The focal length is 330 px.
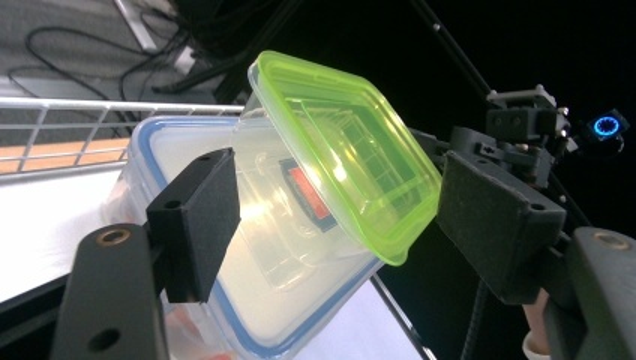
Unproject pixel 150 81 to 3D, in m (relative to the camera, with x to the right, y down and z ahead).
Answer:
(-0.728, -0.429, 1.408)

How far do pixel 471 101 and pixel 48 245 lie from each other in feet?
3.957

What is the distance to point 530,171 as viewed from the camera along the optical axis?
25.7 centimetres

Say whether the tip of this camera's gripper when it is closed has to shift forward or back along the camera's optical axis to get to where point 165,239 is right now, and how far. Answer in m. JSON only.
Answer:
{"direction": "back", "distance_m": 0.034}

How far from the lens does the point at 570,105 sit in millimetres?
1008

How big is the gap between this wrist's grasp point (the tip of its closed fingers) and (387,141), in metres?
0.132

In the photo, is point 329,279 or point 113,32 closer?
point 329,279

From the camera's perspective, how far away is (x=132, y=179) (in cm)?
14.7

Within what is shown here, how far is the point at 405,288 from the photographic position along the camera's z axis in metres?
1.302

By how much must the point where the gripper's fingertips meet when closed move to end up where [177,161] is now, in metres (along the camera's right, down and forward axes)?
(-0.071, -0.004, 0.046)

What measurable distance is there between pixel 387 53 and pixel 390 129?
3.618 ft

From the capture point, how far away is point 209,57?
1.669 metres

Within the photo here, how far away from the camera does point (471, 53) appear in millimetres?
1104

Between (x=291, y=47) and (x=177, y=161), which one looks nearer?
(x=177, y=161)

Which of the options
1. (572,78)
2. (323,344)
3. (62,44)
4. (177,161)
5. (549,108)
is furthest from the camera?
(62,44)

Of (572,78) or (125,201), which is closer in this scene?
(125,201)

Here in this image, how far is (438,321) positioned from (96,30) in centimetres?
179.2

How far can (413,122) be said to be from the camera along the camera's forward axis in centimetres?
122.6

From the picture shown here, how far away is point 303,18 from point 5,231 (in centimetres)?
139.9

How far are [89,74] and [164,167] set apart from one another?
1375mm

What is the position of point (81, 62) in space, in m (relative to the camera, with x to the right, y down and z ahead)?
(-0.882, -0.441, 1.205)

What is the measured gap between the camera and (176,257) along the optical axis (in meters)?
0.076

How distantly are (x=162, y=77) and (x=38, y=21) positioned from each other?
1.457 feet

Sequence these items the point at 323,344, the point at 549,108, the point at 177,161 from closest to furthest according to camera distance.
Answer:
the point at 177,161 < the point at 549,108 < the point at 323,344

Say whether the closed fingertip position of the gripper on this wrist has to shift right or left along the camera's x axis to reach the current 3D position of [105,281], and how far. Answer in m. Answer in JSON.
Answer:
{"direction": "left", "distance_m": 0.043}

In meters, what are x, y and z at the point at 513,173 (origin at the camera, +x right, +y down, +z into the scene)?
(0.161, -0.006, 0.267)

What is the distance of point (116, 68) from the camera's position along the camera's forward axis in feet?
4.295
